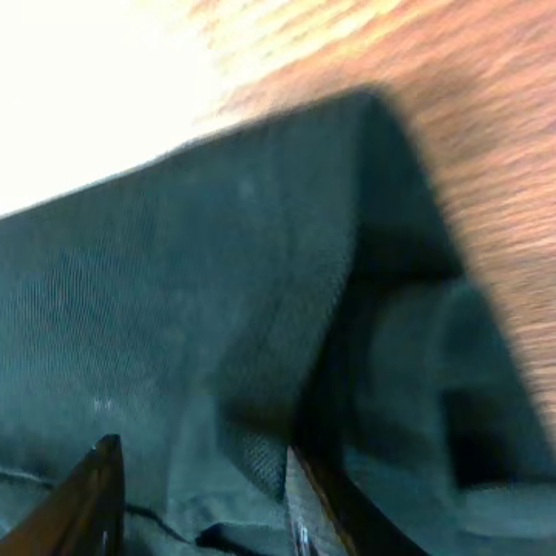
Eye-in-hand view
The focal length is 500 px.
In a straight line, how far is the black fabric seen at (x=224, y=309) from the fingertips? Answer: Approx. 3.8 centimetres
